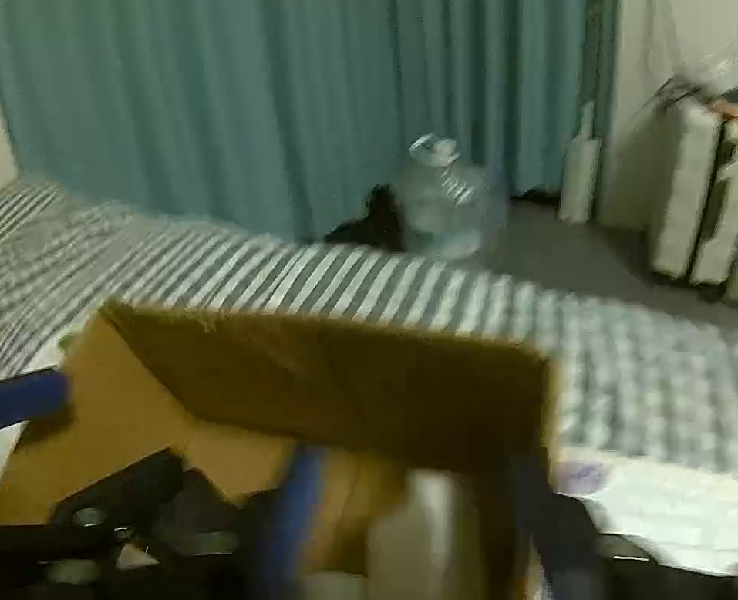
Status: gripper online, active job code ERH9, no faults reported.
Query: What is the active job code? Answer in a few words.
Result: ERH9
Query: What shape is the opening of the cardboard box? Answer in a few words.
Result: Roughly rectangular
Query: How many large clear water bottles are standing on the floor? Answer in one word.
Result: One
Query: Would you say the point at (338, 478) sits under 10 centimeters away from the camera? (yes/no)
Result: No
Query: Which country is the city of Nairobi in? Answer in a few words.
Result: Kenya
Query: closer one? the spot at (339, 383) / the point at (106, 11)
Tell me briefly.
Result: The spot at (339, 383), by the look of it.
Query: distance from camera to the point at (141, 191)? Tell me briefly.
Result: Looks like 111.8 centimeters.
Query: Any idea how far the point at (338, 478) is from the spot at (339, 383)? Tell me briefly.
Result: 7.3 centimeters
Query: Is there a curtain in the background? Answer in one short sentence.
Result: Yes, a curtain hangs in the background.
